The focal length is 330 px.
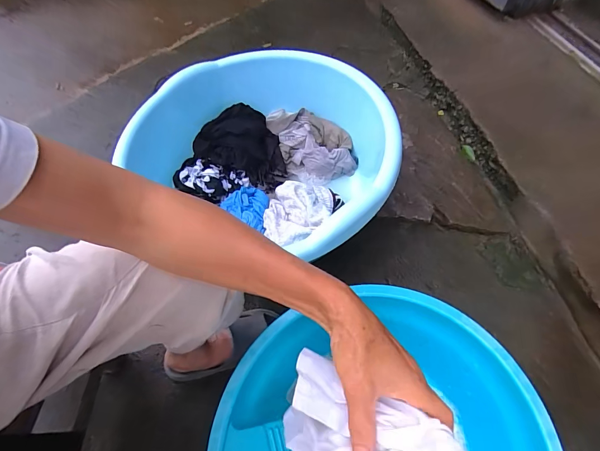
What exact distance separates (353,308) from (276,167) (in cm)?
61.7

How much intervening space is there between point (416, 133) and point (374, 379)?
84.2 centimetres

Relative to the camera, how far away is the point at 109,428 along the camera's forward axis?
67.1cm

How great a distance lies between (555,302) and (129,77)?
142.1 centimetres

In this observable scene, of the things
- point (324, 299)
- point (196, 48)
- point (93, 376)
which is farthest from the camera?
point (196, 48)

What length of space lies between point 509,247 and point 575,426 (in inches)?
14.39

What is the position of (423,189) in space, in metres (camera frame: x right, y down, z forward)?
(0.318, -0.094, 0.836)

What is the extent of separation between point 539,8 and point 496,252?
0.907 meters

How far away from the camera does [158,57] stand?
127.1 centimetres

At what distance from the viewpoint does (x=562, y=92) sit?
0.792 meters

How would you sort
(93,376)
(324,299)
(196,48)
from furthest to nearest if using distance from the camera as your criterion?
(196,48) → (93,376) → (324,299)

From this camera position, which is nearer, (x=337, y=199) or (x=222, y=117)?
(x=337, y=199)

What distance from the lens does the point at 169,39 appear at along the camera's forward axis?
1.310 metres

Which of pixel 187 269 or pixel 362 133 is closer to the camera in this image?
pixel 187 269

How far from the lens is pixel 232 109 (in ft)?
2.822

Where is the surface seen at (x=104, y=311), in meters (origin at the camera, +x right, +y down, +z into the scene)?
(-0.207, 0.091, 0.368)

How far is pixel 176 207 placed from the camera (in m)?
0.306

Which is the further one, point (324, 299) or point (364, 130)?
point (364, 130)

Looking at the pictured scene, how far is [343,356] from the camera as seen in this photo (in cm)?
27.7

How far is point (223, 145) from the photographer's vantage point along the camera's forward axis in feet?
2.747

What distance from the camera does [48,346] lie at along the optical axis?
37.6 cm

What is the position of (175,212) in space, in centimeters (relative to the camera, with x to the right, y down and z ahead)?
(-11.0, -1.2, 30.4)

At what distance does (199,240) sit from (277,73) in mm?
654
